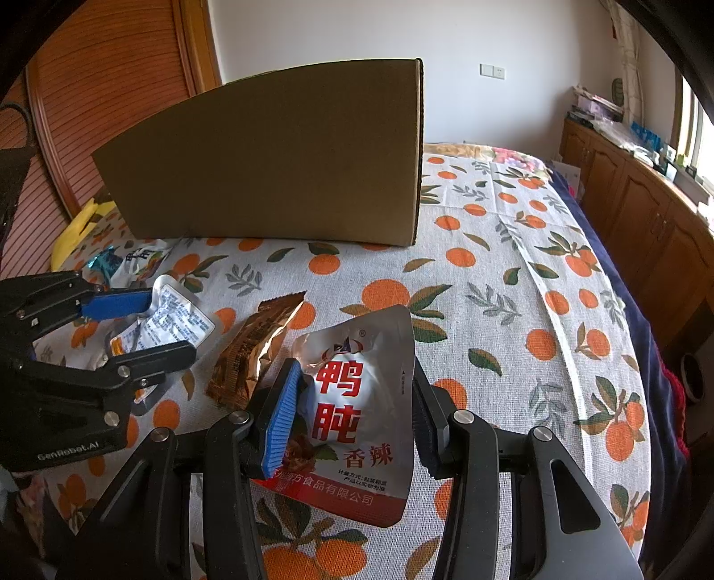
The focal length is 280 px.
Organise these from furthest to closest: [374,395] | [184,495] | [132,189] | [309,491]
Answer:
[132,189]
[374,395]
[309,491]
[184,495]

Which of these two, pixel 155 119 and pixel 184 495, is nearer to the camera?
pixel 184 495

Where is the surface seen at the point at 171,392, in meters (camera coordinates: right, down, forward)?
(-0.100, 0.055, 0.124)

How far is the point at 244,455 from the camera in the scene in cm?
6.2

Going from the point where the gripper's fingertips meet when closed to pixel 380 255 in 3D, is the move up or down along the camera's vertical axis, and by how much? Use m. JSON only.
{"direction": "up", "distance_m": 0.063}

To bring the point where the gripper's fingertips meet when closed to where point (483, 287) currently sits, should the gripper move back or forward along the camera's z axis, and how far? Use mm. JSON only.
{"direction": "forward", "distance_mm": 26}

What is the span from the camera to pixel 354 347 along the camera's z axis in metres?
0.117

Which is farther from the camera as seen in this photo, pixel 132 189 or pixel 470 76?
pixel 470 76

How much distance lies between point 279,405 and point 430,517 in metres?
0.076

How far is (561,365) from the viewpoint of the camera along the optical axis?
114 mm

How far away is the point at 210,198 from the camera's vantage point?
18.1cm

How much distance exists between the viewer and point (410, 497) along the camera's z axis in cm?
8.6

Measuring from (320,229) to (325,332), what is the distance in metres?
0.086

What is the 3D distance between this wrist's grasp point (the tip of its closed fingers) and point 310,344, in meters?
0.024

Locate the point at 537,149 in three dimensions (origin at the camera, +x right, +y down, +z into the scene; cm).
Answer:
(135.8, -105.1, 143.9)

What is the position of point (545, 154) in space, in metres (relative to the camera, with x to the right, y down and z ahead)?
(1.431, -1.030, 1.435)

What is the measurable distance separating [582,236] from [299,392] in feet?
0.882

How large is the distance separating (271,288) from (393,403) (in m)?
0.111

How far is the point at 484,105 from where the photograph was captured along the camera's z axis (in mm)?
1351

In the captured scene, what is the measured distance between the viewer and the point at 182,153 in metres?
0.151

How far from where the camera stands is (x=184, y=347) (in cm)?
12.9

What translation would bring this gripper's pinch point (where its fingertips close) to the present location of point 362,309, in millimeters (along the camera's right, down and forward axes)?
(6, -29, 24)

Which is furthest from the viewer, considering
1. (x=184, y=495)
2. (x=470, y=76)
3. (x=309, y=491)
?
(x=470, y=76)

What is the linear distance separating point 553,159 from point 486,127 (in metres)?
0.584

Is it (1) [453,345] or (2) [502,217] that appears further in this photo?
(2) [502,217]

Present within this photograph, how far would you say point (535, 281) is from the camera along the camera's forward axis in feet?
0.509

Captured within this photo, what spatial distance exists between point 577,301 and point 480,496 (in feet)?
0.535
